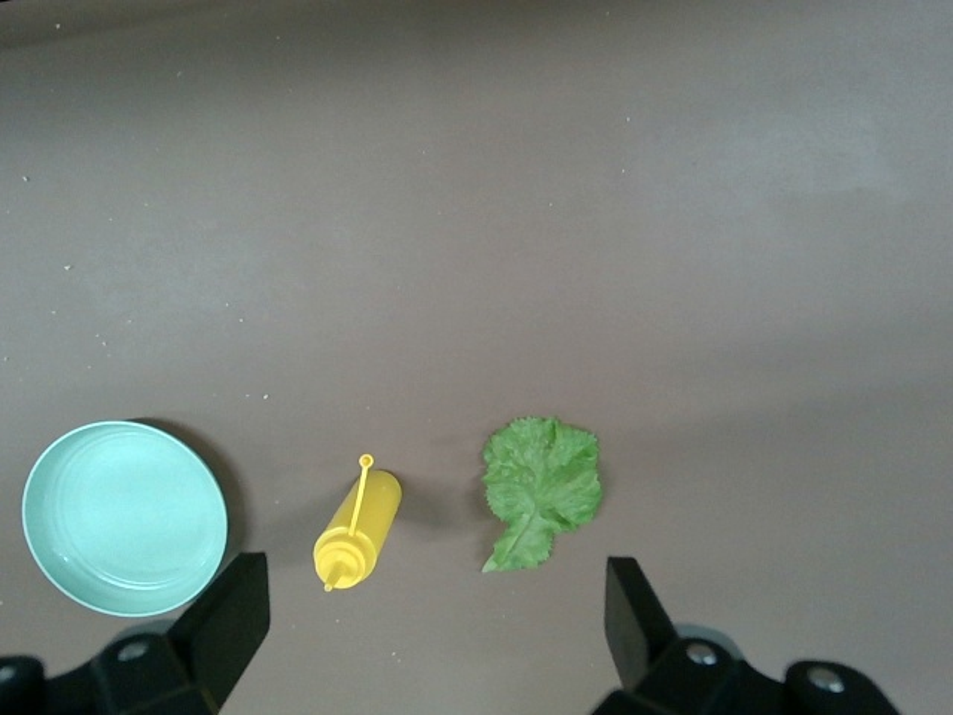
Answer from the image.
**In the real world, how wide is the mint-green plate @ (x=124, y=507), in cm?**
Close to 19.8 cm.

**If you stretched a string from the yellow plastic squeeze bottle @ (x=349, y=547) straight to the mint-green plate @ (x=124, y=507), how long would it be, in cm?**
30.0 cm

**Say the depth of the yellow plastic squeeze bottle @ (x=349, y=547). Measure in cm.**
42.1 cm or so.

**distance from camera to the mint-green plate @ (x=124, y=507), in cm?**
Approximately 57.1 cm.

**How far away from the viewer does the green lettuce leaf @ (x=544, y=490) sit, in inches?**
About 21.9 in from the camera.

